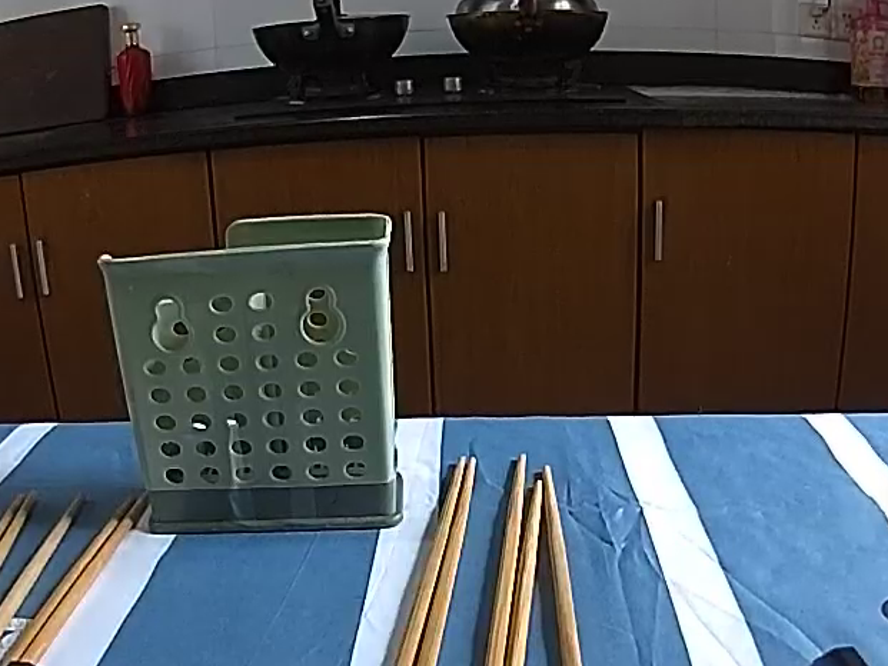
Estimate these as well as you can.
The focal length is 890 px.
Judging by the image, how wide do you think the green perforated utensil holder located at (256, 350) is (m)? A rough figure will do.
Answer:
0.13 m
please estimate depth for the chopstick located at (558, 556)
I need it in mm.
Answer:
390 mm
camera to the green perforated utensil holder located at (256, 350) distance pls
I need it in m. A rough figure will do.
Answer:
0.39 m
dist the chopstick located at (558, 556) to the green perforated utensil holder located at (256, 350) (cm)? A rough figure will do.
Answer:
16 cm
